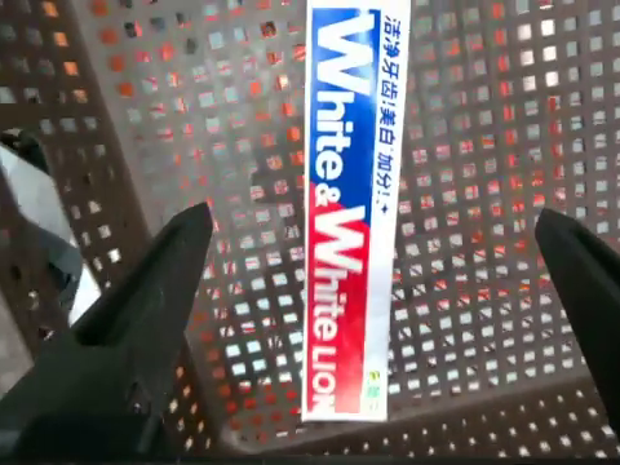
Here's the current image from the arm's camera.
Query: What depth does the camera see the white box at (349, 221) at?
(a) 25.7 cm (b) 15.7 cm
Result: b
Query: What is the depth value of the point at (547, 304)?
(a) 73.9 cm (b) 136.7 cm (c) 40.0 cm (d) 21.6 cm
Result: d
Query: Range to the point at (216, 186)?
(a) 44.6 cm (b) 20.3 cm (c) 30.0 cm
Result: b
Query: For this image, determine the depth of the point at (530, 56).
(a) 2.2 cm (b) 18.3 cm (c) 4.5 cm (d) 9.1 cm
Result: b
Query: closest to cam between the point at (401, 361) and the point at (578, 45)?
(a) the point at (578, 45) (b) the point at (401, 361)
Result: a
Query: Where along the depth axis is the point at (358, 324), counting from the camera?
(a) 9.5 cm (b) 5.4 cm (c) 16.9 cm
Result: c
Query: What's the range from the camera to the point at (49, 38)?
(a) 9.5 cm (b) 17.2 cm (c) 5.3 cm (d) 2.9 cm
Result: b
